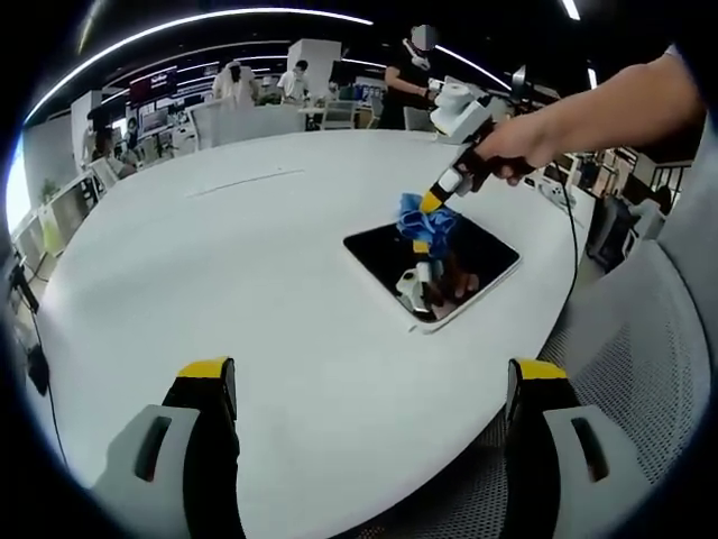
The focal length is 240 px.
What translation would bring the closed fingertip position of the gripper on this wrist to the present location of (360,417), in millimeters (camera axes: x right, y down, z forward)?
(-4, 58, 30)

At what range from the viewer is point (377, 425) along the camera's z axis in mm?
150

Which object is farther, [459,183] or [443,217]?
[443,217]

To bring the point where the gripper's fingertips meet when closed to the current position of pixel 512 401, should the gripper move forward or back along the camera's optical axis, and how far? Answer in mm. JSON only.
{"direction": "back", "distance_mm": 47}

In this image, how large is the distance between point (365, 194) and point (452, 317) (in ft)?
0.999

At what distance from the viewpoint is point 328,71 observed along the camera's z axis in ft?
10.306

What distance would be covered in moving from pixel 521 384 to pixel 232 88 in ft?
8.453

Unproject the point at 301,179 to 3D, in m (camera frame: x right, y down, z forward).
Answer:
(-0.155, -0.210, 0.499)

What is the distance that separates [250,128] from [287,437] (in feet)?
4.131

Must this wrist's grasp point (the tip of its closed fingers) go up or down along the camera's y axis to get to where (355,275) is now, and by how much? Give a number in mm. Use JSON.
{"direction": "up", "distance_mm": 46}

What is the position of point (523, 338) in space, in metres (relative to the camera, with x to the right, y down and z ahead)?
(0.170, 0.074, 0.215)

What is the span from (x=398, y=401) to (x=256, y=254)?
0.242 m

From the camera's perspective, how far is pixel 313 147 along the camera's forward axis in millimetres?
751

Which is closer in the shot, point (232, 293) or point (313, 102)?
point (232, 293)

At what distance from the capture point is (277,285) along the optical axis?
248 millimetres

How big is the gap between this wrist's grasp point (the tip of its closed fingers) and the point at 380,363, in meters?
0.073

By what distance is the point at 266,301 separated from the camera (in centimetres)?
23.0

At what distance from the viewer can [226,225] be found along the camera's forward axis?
1.103 feet

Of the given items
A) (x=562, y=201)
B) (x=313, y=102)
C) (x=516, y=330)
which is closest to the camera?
(x=516, y=330)

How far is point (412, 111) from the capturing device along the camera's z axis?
1365mm

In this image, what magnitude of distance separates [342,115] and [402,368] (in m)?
3.664

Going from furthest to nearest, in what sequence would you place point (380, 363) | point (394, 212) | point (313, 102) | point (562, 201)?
point (313, 102)
point (562, 201)
point (394, 212)
point (380, 363)

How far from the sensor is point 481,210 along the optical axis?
45.0 cm

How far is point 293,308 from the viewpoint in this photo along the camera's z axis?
22.7 centimetres

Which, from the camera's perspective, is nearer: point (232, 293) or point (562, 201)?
point (232, 293)

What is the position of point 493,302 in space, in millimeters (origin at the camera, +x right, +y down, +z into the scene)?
(147, 37, 253)

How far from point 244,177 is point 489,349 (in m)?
0.613
